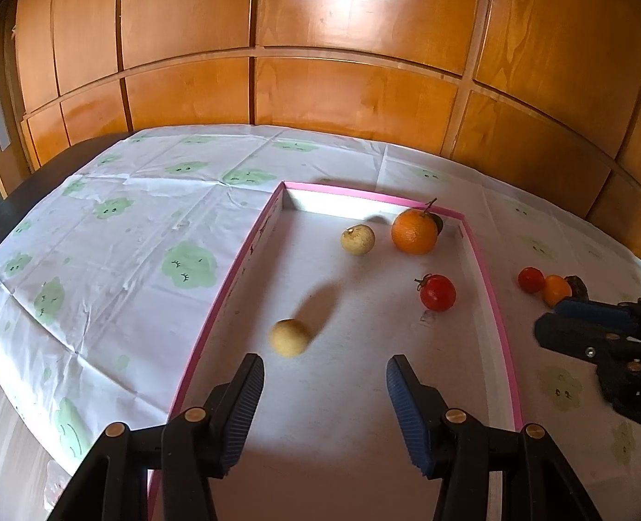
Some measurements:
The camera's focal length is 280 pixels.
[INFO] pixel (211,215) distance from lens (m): 0.280
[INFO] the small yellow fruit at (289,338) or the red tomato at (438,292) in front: small yellow fruit
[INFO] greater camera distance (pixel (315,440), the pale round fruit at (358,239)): pale round fruit at (358,239)
